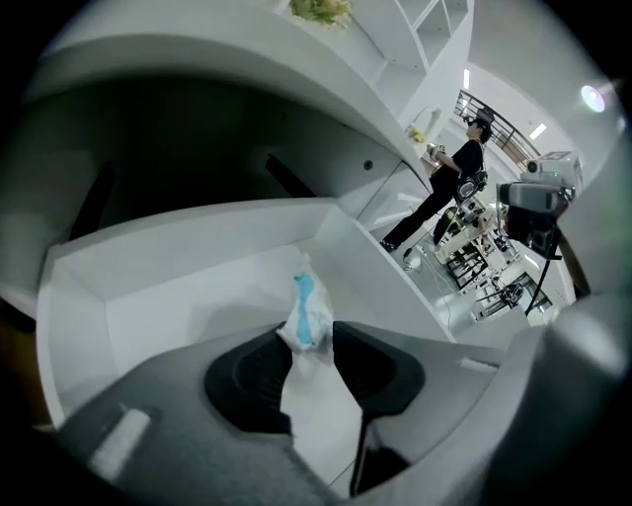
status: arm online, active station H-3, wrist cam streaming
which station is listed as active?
H-3

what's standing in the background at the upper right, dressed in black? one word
person

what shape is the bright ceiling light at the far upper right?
round

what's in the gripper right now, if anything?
a white and blue packet

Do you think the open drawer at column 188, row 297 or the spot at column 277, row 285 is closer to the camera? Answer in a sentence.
Pretty sure it's the open drawer at column 188, row 297.

